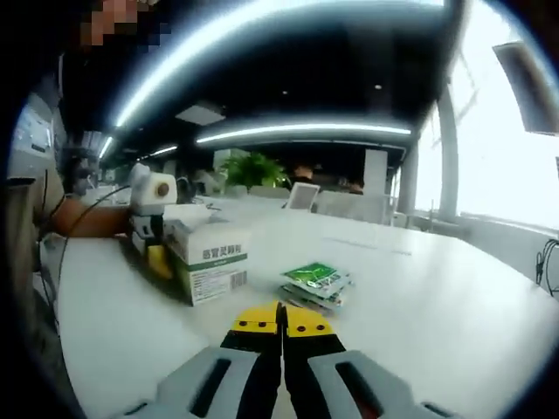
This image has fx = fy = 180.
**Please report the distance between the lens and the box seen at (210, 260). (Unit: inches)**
Approx. 6.2 inches

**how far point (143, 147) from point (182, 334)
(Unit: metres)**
Approx. 5.906 metres

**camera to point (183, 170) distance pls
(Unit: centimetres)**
Approx. 438.2 centimetres

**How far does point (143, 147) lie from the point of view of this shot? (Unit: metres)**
Approx. 3.817 metres

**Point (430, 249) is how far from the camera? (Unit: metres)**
Approx. 0.471 metres

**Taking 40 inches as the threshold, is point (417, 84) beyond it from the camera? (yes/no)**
Yes

